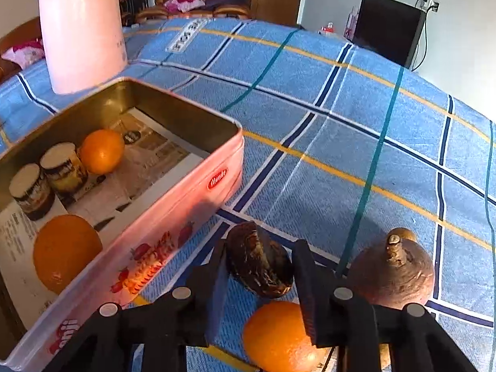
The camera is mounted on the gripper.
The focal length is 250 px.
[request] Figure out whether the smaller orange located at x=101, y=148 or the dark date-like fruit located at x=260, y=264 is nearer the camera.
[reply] The dark date-like fruit
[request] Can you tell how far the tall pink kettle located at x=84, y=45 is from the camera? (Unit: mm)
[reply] Roughly 230 mm
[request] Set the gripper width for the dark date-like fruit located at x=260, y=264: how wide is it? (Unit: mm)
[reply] Roughly 24 mm
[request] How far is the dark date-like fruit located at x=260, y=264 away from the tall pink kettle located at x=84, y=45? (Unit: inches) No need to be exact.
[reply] Roughly 14 in
